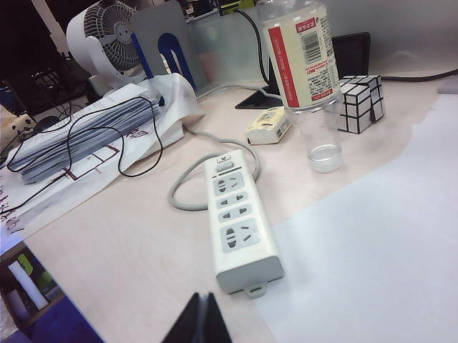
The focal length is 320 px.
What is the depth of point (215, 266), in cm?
27.3
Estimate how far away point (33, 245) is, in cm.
48.2
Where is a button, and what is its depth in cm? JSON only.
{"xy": [225, 164], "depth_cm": 40.4}
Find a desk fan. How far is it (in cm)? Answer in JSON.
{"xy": [101, 36], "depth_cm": 91.0}
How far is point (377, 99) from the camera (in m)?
0.445
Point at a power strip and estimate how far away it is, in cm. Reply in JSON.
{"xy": [237, 219], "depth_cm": 31.2}
